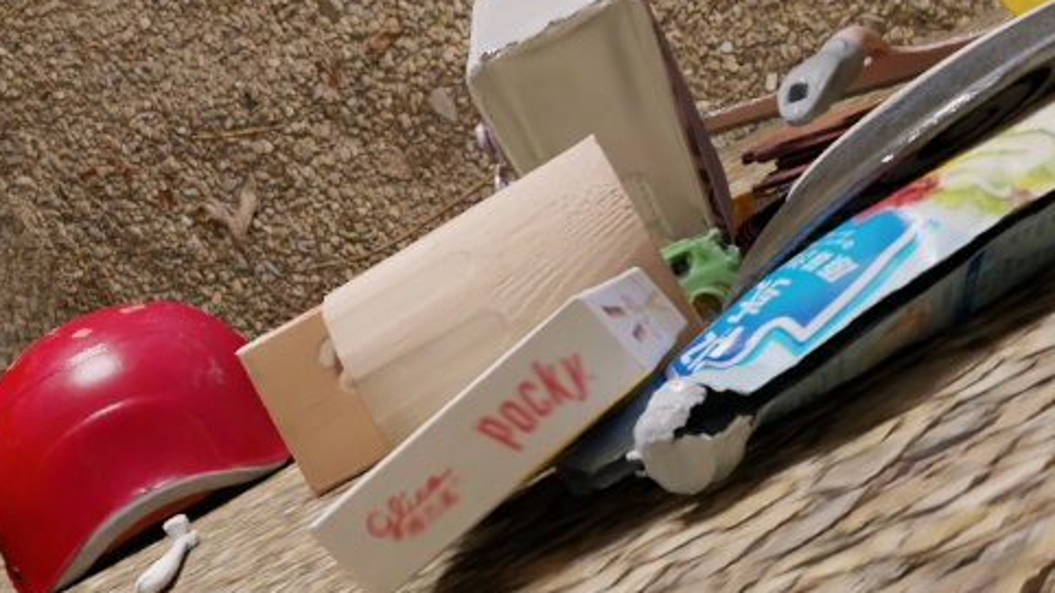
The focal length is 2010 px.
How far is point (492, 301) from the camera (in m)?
0.628
